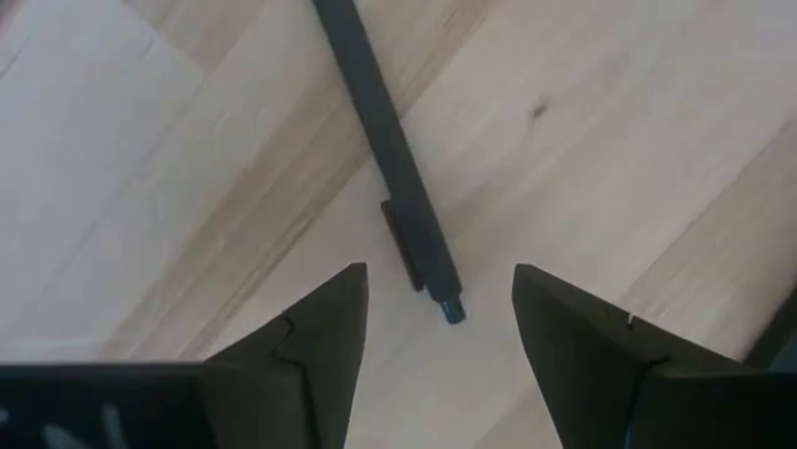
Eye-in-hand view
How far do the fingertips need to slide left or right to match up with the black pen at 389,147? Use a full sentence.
The left/right gap between the gripper fingers and the black pen at 389,147 measures 1.3 cm to the left.
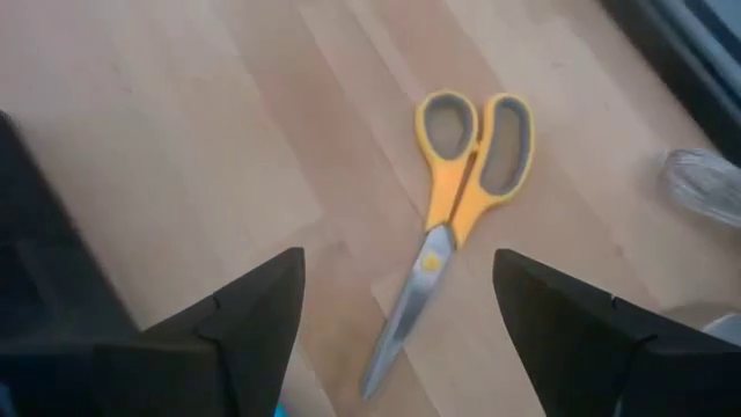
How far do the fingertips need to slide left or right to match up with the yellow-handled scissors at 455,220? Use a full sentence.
The left/right gap between the gripper fingers and the yellow-handled scissors at 455,220 measures 3.9 cm to the right.
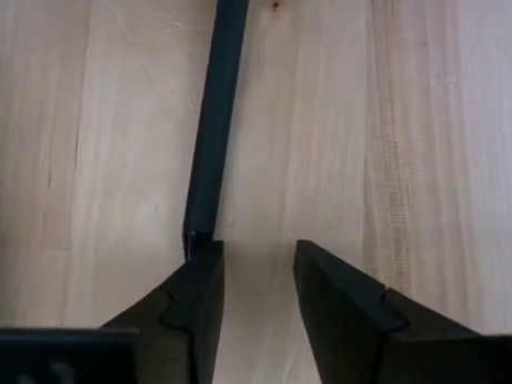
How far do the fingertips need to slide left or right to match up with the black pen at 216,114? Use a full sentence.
The left/right gap between the gripper fingers and the black pen at 216,114 measures 1.0 cm to the left.
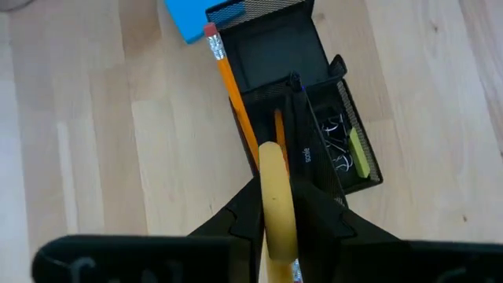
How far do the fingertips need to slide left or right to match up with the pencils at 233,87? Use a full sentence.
The left/right gap between the gripper fingers and the pencils at 233,87 measures 2.4 cm to the left.
